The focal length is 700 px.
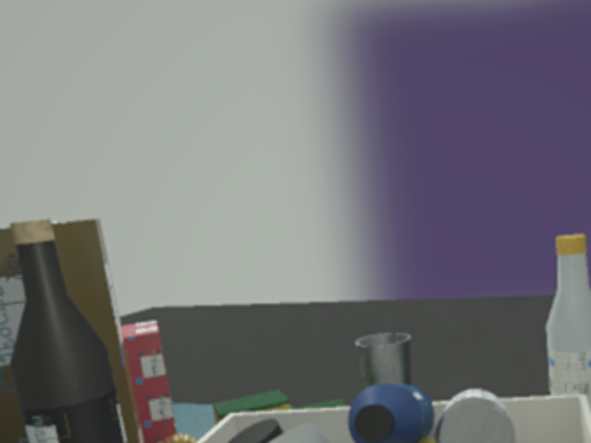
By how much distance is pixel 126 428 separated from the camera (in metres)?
0.772

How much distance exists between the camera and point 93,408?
2.020 feet

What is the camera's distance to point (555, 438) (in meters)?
0.656

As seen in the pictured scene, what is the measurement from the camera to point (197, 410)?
1.056 metres

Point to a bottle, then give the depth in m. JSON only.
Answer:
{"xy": [577, 335], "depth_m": 0.663}

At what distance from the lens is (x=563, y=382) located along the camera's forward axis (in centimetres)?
67.4
